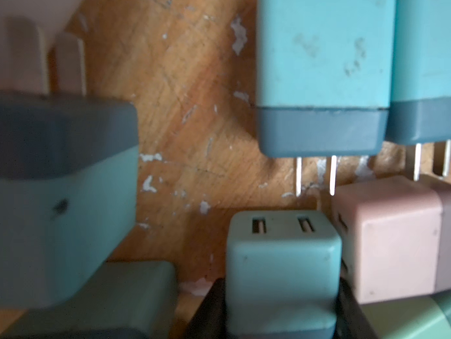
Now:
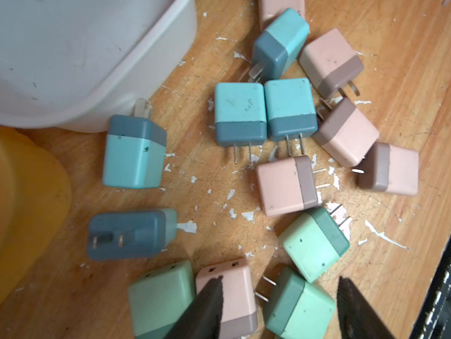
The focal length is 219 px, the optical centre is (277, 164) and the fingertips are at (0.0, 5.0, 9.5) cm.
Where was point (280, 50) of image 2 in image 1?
out of view
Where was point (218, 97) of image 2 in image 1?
[270, 25]
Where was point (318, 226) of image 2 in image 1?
[447, 321]
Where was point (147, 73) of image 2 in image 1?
out of view
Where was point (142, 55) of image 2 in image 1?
out of view
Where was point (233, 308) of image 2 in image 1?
out of view
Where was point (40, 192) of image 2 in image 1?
out of view
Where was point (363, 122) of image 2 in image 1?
out of view
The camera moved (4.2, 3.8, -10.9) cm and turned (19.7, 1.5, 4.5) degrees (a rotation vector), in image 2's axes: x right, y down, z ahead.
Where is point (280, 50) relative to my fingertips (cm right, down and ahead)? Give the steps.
Same point in image 1: out of view, so can't triangulate
Estimated depth ≈ 17.3 cm
Right of the camera ≈ 0.2 cm
Down from the camera ≈ -8.4 cm
Offset = (right, down, depth) − fingertips = (0.2, -8.4, 17.3) − (0.0, 5.0, 9.5) = (0.2, -13.4, 7.8) cm
Would closing now pinch that exact spot? no
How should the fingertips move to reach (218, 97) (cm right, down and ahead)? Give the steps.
Same point in image 1: (270, 25)
Lens distortion: small
Corrected for the turn = (270, 25) rotated by (-19.7, -1.5, -4.5) degrees = (259, 115)
Shift in x = 259 − 218 = 41 px
Pixels from centre = 259 − 277 = -18 px
Depth = (focal length × move right − pixels from centre × move ahead) / shift = (219 × 4.2 − (-18) × (-10.9)) / 41 = (919.8 − 196.2) / 41 = 723.6 / 41 = 17.6 cm
Right of the camera ≈ -4.7 cm
Down from the camera ≈ -5.0 cm
Offset = (right, down, depth) − fingertips = (-4.7, -5.0, 17.6) − (0.0, 5.0, 9.5) = (-4.7, -10.0, 8.1) cm
Would closing now pinch that exact spot? no
